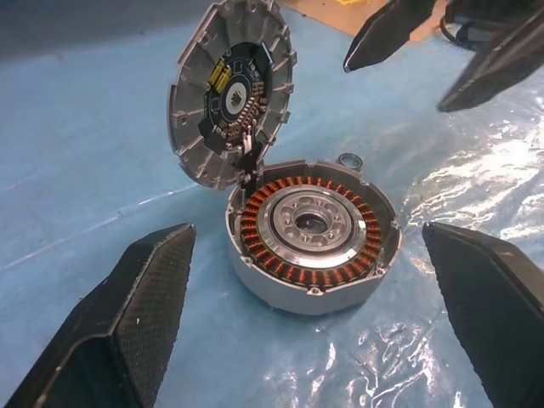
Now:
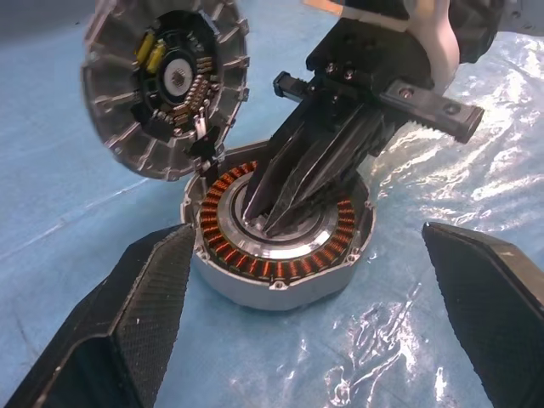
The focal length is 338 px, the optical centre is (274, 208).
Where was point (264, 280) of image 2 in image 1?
[302, 285]
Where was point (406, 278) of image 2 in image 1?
[430, 305]
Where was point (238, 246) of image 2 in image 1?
[276, 253]
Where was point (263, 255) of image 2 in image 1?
[299, 263]
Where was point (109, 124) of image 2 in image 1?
[182, 135]
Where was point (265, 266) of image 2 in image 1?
[301, 273]
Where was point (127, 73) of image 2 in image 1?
[202, 92]
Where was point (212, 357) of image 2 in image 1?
[245, 355]
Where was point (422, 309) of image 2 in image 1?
[444, 336]
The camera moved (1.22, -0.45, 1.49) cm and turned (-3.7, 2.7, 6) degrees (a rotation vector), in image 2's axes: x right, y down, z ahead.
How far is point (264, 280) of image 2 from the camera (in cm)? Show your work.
In image 1: (302, 285)
Lens distortion: small
Corrected for the turn = (302, 285) rotated by (3.7, -2.7, -6) degrees = (292, 260)
Disparity in x = 292 - 264 = 28 px
Pixels from centre = 292 - 274 = 18 px
Depth = (focal length · move right - pixels from centre · move ahead) / disparity = (338 · 1.22 - 18 · 1.49) / 28 = (412.36 - 26.82) / 28 = 385.54 / 28 = 13.8 cm
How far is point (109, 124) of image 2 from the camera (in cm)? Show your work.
In image 1: (182, 135)
Lens distortion: small
Corrected for the turn = (182, 135) rotated by (3.7, -2.7, -6) degrees = (155, 122)
Disparity in x = 155 - 109 = 46 px
Pixels from centre = 155 - 274 = -119 px
Depth = (focal length · move right - pixels from centre · move ahead) / disparity = (338 · 1.22 - (-119) · 1.49) / 46 = (412.36 - (-177.31)) / 46 = 589.67 / 46 = 12.8 cm
